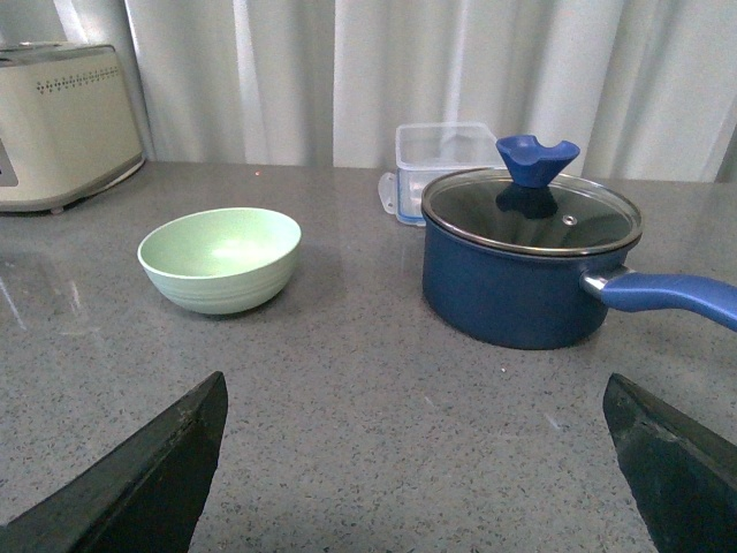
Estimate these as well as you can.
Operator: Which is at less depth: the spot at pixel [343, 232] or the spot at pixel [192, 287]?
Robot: The spot at pixel [192, 287].
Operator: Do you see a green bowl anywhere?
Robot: Yes.
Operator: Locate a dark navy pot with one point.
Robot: [530, 259]
